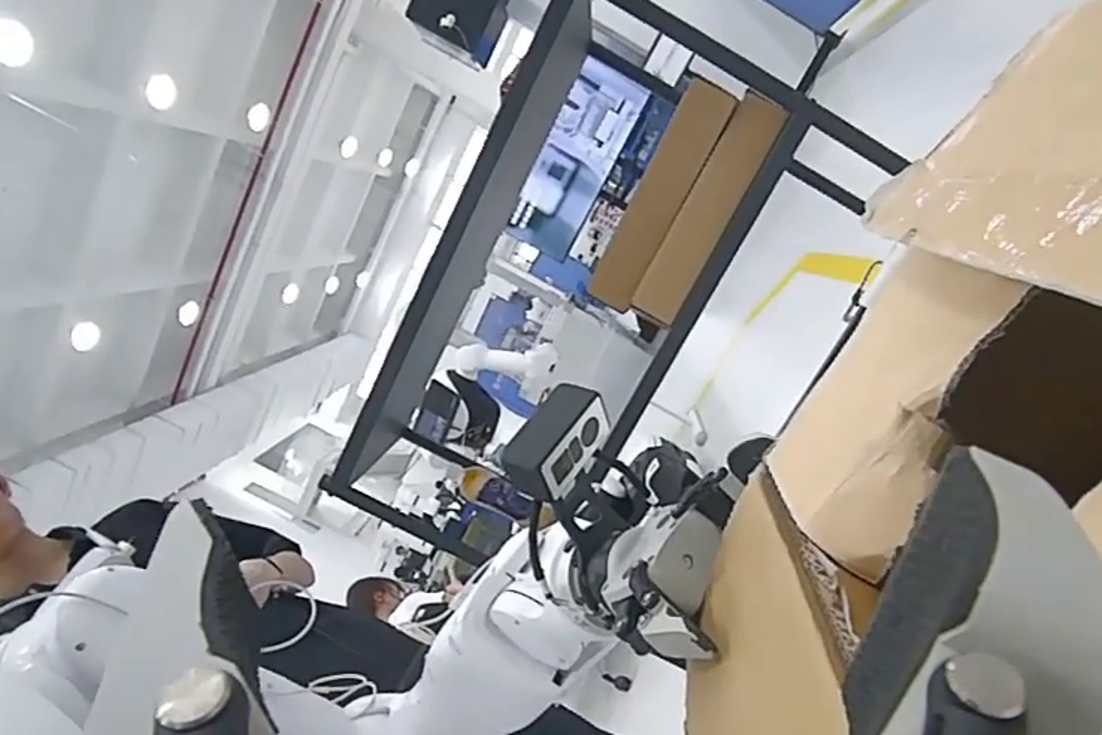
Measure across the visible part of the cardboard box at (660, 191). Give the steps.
Physical size ≈ 31.6 cm
Endpoints: (602, 302), (716, 87)
Apparent size = √((716 - 602)² + (302 - 87)²) = 243 px
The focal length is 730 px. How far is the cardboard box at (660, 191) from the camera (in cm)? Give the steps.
Distance = focal length × physical size / apparent size = 730 × 31.6 / 243 = 94.9 cm
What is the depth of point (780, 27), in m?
4.106
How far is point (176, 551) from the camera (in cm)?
10.3
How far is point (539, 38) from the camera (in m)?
0.908
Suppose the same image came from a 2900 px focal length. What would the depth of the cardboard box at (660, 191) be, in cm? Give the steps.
Distance = focal length × physical size / apparent size = 2900 × 31.6 / 243 = 377.1 cm
